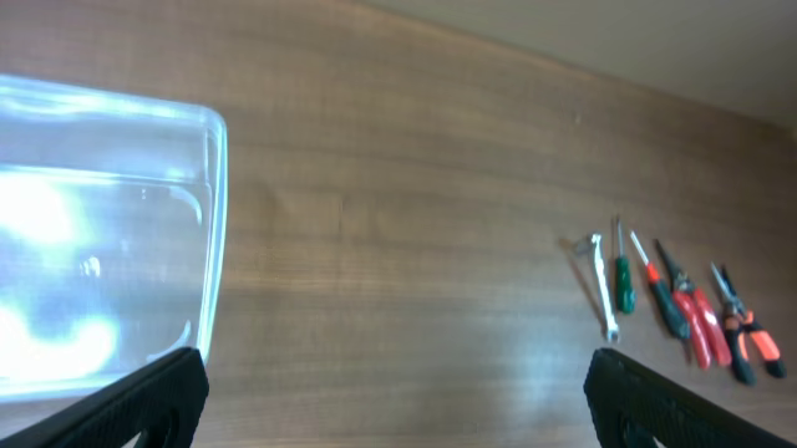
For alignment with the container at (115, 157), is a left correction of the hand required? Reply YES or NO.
YES
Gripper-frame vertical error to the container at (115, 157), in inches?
Move 1.1 inches down.
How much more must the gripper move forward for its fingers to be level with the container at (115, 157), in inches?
Still 10.5 inches.
